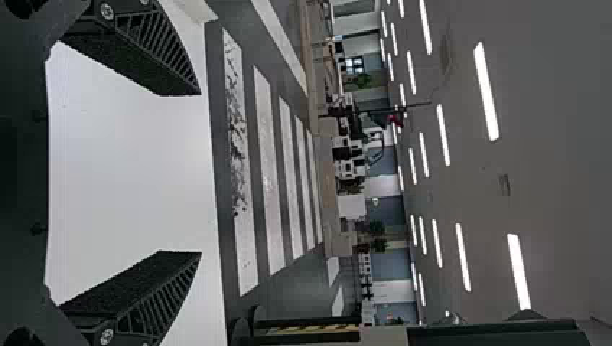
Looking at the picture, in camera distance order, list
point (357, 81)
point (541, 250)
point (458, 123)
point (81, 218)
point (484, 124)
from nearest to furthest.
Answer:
point (81, 218), point (541, 250), point (484, 124), point (458, 123), point (357, 81)

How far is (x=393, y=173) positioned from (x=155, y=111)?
1500.3cm

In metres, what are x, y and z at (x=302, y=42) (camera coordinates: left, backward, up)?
(0.187, -6.865, 2.839)

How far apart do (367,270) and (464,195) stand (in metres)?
9.93

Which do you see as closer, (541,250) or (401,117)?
(541,250)

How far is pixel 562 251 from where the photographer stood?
277.7 cm

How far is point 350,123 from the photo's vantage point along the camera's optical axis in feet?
32.41

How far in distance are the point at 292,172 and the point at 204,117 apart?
3890mm

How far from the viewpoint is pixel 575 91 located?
238.4 cm

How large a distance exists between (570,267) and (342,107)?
7091 mm

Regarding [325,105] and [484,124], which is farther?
[325,105]

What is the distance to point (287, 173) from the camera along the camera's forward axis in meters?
4.31

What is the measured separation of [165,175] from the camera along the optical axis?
51.8 centimetres

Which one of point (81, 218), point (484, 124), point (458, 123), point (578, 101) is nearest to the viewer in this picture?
point (81, 218)

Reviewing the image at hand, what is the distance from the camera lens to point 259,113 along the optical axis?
340.8cm

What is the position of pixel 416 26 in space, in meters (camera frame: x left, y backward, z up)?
(-2.644, -7.819, 3.643)

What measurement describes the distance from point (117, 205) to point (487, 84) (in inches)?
175.27

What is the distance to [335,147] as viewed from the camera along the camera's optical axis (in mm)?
9345

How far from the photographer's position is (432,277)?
9.37 m

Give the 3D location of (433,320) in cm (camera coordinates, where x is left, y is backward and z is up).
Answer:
(-389.9, -989.6, -474.8)

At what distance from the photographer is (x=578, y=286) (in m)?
2.61

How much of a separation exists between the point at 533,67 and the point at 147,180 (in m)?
3.51

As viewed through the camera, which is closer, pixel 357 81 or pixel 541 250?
pixel 541 250
